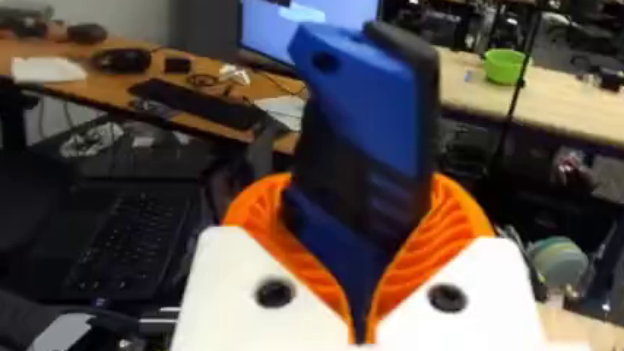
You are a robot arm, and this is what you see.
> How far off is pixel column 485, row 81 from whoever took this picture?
approx. 2.586 metres
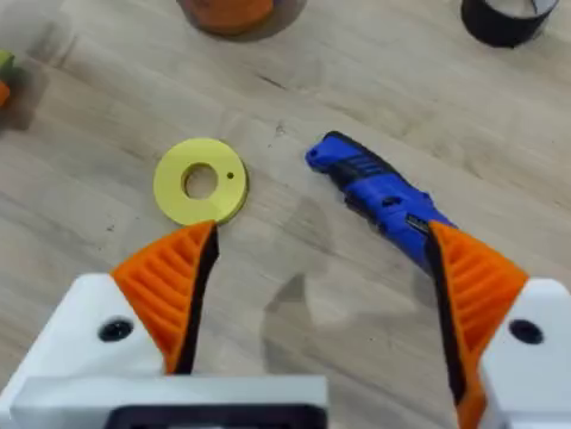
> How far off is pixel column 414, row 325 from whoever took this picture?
approx. 0.403 metres
